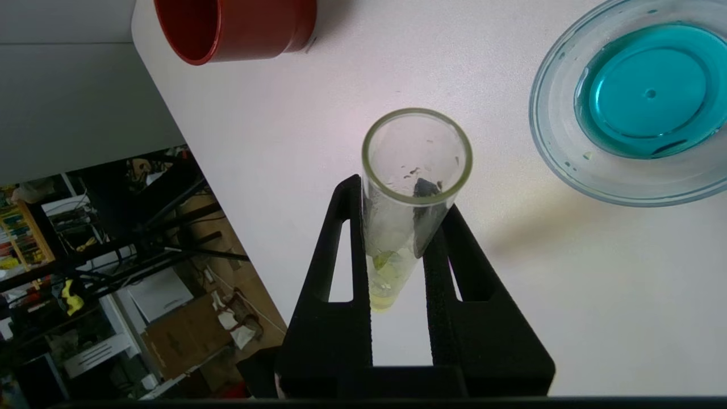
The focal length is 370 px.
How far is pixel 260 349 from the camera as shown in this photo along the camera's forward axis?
2.256 metres

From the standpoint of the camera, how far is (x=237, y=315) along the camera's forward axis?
88.04 inches

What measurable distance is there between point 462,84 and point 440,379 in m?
0.209

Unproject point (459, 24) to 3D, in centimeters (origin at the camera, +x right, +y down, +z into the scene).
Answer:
(6.2, -11.0, 22.6)

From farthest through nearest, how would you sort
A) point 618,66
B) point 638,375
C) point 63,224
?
point 63,224 → point 638,375 → point 618,66

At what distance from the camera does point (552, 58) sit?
0.165m

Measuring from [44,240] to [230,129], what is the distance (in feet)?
5.852

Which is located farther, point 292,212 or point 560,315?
point 292,212

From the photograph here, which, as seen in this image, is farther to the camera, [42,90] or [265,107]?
[42,90]

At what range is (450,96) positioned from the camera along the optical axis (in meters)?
0.243

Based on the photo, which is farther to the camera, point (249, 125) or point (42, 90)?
point (42, 90)

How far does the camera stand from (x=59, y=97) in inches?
21.09

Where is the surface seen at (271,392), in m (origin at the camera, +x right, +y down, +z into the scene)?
(-0.499, 1.082, 2.063)

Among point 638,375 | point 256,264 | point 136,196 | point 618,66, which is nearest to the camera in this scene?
point 618,66

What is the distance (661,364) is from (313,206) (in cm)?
28.5

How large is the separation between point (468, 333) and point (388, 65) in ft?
0.747

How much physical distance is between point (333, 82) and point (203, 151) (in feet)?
0.804

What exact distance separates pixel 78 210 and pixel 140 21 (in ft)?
7.487

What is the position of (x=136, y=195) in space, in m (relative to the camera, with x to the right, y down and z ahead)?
(-0.965, -0.026, 1.568)

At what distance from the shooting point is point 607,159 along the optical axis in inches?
7.62

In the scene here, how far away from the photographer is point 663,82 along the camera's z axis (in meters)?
0.174

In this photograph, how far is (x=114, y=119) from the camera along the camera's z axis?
0.667m

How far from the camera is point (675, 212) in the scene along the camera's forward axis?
0.612 feet
